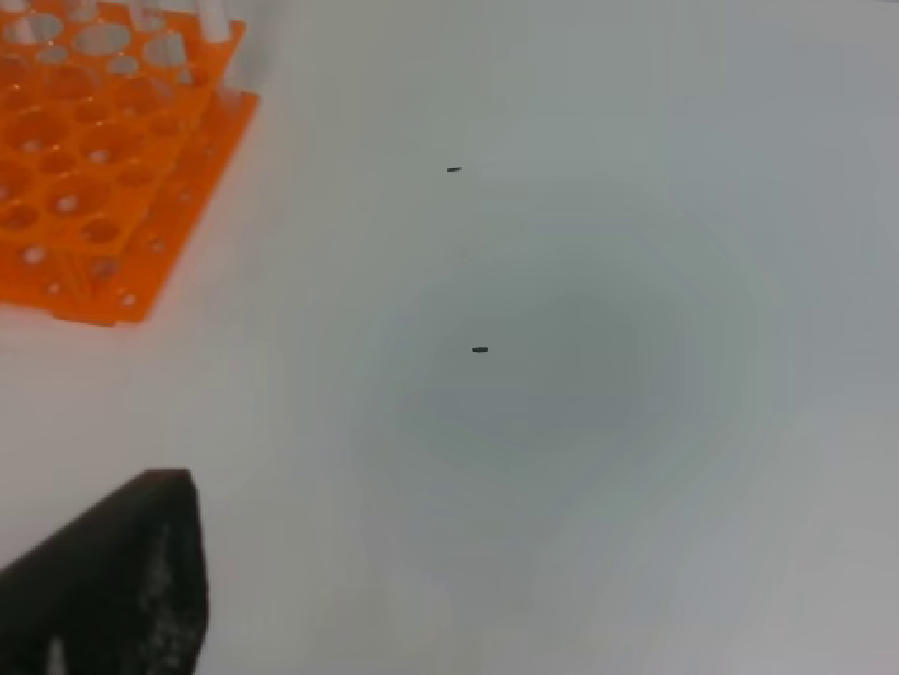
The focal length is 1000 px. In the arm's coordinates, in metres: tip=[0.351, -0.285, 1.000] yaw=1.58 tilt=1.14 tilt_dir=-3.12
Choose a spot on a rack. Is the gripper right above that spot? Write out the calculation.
Rack: pixel (99, 165)
Going straight down, the gripper lands: below the picture
Error right in the picture ≈ -0.187 m
Error up in the picture ≈ 0.289 m
Picture right, in the arm's axes = (cos(yaw), sin(yaw)) = (cos(1.58), sin(1.58)) = (-0.009, 1.000)
Picture up, in the arm's axes = (-sin(yaw), cos(yaw)) = (-1.000, -0.009)
Move = error right × picture right + error up × picture up = -0.187 × (-0.009, 1.000) + 0.289 × (-1.000, -0.009) = (-0.287, -0.190) m
New position = tip + move = (0.351, -0.285) + (-0.287, -0.190) = (0.064, -0.475) m
Length of the move = √((-0.287)² + (-0.190)²) = 0.344 m
Lined up (within 0.02 m)? 0.344 ≥ 0.02, so no
